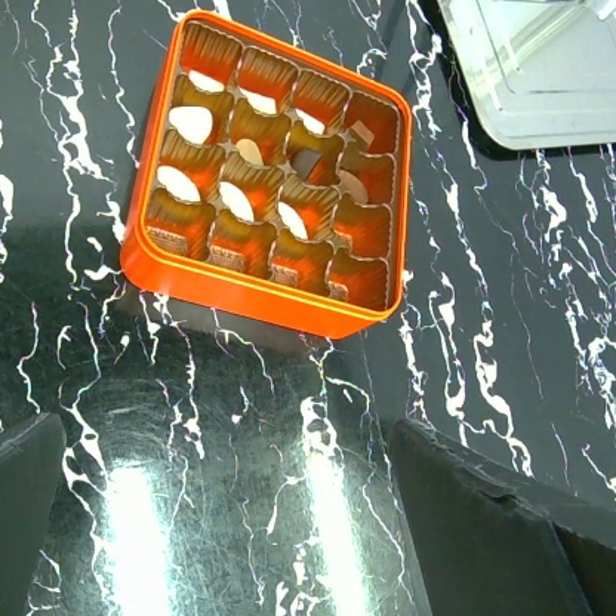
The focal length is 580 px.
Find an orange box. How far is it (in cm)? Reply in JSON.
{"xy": [307, 136], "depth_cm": 41.9}
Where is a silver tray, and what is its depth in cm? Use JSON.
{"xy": [556, 77], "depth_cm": 59.6}
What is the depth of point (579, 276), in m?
0.546
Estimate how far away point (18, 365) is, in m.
0.348
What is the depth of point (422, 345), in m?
0.461
